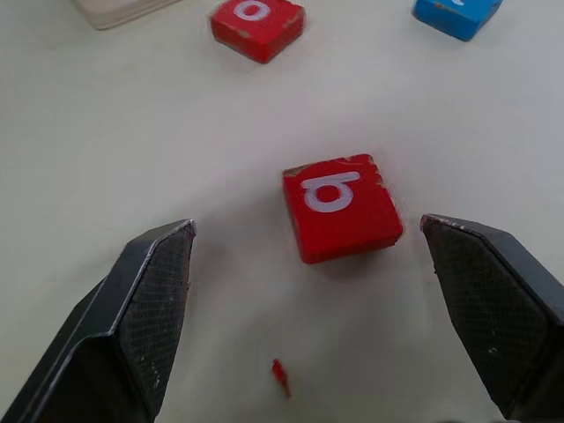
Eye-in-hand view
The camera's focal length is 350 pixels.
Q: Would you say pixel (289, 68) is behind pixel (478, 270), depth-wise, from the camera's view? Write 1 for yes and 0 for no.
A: 1
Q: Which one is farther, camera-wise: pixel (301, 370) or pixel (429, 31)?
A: Pixel (429, 31).
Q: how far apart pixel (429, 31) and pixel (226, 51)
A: 3.6 inches.
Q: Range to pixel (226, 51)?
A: 5.9 inches.
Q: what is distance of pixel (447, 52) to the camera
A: 5.9 inches.
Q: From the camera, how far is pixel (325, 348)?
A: 3.7 inches.
